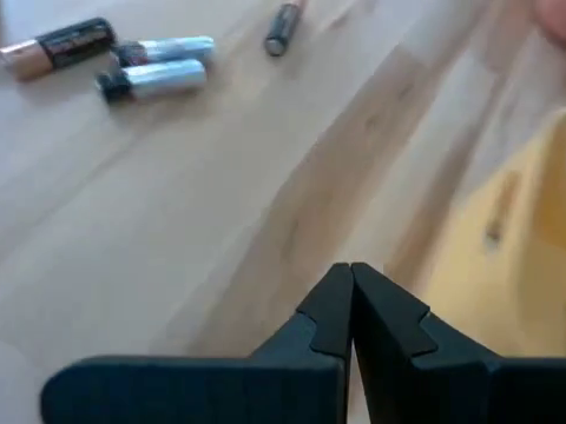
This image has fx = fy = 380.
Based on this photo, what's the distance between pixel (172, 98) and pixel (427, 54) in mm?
187

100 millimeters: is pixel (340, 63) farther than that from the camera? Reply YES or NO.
YES.

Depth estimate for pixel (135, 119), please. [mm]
192

